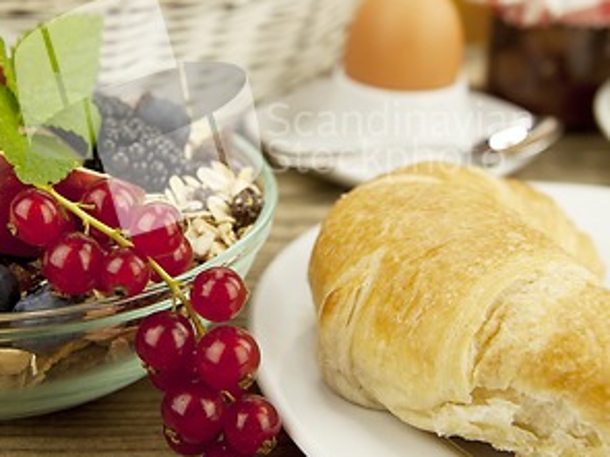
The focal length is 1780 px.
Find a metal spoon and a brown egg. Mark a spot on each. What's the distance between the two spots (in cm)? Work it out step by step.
Metal spoon: at (476, 154), depth ≈ 67.4 cm
Brown egg: at (406, 36), depth ≈ 68.8 cm
Difference in the image plane ≈ 5.2 cm
Depth difference = 68.8 − 67.4 = 1.4 cm
Straight-line distance = √(difference in the image plane² + depth difference²) = √(5.2² + 1.4²) = 5.4 cm
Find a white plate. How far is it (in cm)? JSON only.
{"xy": [379, 127], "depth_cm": 68.6}
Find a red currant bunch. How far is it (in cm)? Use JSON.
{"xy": [209, 381], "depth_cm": 47.8}
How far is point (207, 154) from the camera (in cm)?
53.3
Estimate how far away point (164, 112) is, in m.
0.529
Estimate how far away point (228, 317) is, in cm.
48.5
